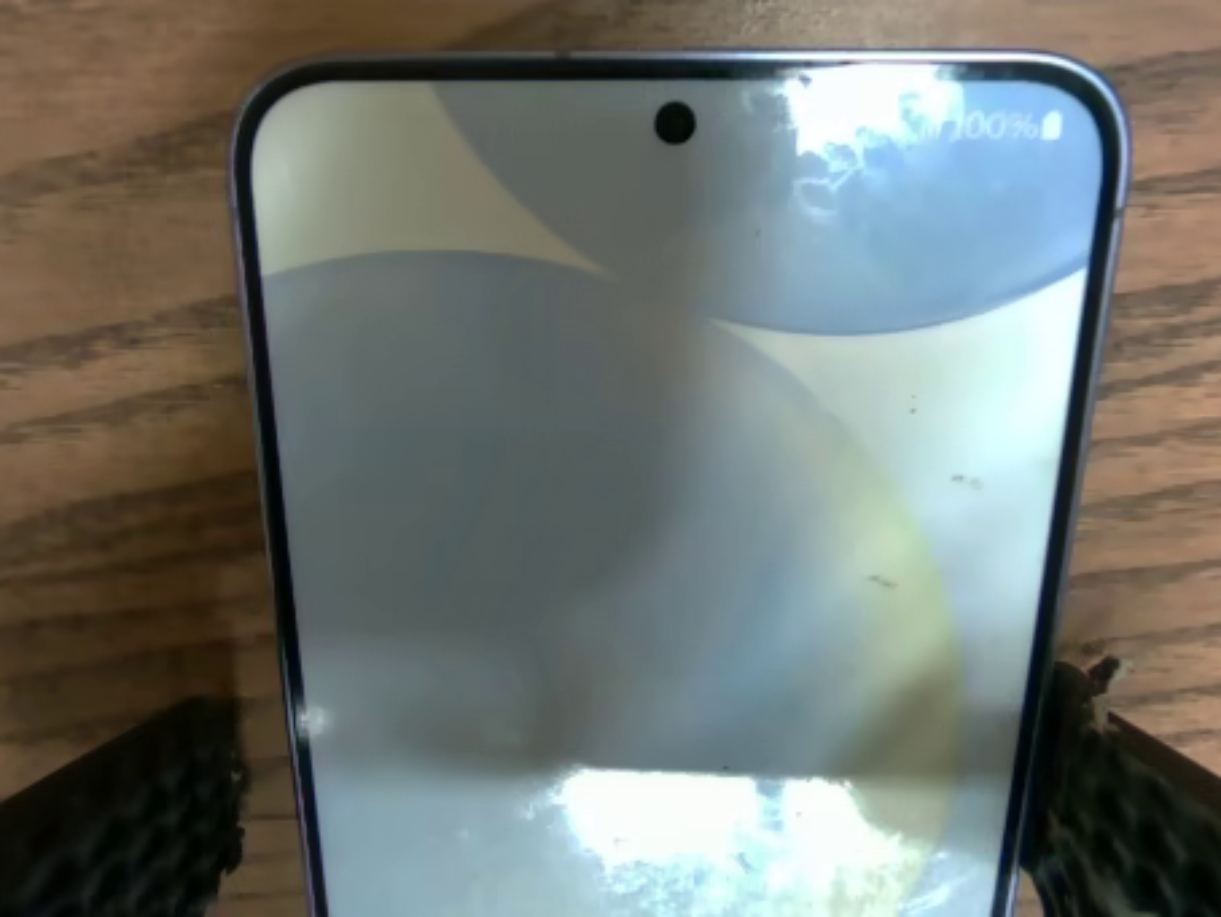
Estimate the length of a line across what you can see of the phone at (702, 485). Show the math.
Actual span ≈ 7.4 cm
Endpoints: (264, 485), (1077, 485)
Span in pixels = 1077 − 264 = 813 px
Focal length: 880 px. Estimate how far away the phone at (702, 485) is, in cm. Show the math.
Depth = focal length × actual span / span in pixels = 880 × 7.4 / 813 = 8.0 cm
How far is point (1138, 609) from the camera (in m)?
0.093
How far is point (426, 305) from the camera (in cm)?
7.5
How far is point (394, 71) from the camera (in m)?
0.072
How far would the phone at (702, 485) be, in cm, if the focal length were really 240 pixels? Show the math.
Depth = focal length × actual span / span in pixels = 240 × 7.4 / 813 = 2.2 cm
